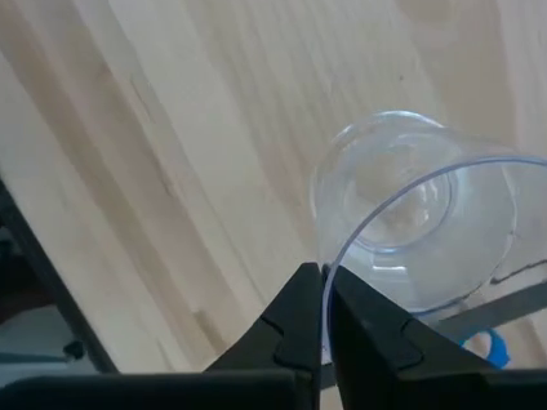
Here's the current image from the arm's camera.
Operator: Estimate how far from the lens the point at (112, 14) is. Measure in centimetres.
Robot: 34.1 centimetres
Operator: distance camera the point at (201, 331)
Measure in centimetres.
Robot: 38.2 centimetres
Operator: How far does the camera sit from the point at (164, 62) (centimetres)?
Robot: 34.2 centimetres
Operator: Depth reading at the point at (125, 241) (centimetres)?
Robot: 37.7 centimetres
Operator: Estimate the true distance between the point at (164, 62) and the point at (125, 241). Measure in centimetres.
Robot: 15.7 centimetres
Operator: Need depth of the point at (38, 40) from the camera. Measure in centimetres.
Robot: 35.4 centimetres
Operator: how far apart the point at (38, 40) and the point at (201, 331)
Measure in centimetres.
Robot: 28.4 centimetres
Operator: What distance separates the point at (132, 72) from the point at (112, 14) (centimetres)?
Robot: 4.7 centimetres
